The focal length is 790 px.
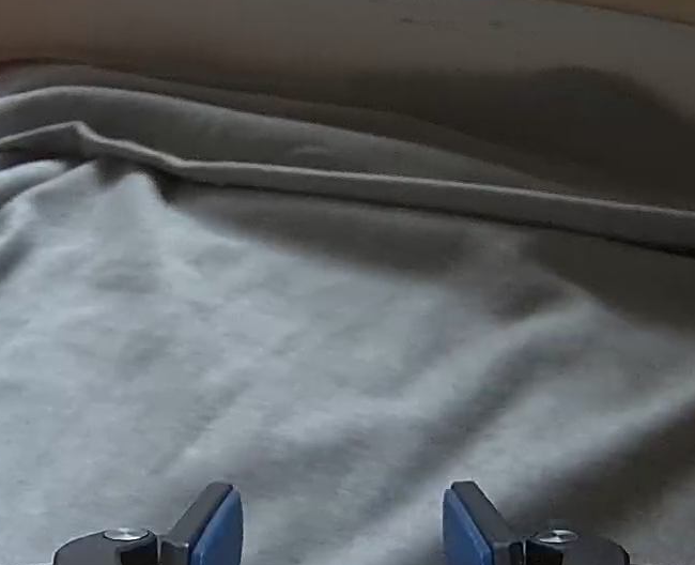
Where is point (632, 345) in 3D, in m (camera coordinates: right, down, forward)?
(0.094, 0.020, 0.253)

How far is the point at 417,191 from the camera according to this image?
31.3 centimetres

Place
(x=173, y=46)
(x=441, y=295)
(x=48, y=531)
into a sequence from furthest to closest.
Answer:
(x=173, y=46), (x=441, y=295), (x=48, y=531)

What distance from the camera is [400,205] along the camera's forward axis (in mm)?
317

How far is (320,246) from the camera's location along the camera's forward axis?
0.308 m

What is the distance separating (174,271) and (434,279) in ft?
0.319

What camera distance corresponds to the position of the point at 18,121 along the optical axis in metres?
0.409

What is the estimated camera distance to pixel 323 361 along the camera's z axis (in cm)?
25.5

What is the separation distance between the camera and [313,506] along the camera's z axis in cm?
20.5

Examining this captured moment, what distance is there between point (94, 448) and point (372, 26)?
0.301 m

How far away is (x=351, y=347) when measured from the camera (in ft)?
0.852

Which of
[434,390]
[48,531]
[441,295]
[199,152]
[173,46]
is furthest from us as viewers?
[173,46]

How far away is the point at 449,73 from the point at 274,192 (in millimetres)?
144

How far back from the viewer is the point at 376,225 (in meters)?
0.307

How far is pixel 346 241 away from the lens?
306 mm

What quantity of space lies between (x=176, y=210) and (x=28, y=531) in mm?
174

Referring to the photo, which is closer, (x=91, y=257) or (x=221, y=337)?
(x=221, y=337)

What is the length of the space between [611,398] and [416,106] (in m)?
0.241

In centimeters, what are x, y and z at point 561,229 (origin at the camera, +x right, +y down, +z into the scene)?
(8.1, -2.0, 29.7)

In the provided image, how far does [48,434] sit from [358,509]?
9.6 cm

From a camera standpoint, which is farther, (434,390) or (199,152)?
(199,152)

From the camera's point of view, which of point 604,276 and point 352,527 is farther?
point 604,276

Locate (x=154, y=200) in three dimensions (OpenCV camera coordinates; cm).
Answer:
(-8.3, -3.6, 34.2)
